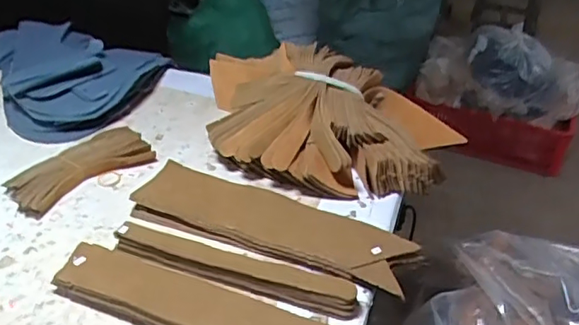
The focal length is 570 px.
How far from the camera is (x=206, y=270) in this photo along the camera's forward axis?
426 mm

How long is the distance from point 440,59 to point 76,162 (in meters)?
1.716

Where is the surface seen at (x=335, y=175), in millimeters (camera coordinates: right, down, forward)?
(42, 12, 510)

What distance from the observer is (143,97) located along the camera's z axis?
0.650 m

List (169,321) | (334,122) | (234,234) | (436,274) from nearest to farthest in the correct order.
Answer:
(169,321) → (234,234) → (334,122) → (436,274)

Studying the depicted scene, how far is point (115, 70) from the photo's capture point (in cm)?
62.6

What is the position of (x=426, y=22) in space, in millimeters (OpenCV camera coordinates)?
(521, -533, 2133)

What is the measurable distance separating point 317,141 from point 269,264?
0.468ft

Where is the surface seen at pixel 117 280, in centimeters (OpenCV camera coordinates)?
(-12.3, 8.4, 40.9)

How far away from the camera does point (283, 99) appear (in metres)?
0.540

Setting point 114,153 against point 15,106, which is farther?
point 15,106

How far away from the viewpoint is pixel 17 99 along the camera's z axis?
60.1cm

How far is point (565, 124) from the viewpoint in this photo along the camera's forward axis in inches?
78.07

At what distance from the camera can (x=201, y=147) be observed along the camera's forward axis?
587mm

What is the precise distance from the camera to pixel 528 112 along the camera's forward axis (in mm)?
1881

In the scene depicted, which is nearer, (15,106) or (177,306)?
(177,306)

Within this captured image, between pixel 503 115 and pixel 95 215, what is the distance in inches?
65.09

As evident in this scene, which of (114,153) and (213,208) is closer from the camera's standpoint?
(213,208)

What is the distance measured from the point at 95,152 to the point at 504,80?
63.68 inches

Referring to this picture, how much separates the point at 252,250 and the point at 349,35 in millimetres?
1717

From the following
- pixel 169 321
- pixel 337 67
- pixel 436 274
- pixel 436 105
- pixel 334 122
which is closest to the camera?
pixel 169 321

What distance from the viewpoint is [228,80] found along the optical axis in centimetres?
65.6

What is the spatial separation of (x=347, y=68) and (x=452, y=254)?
0.948ft
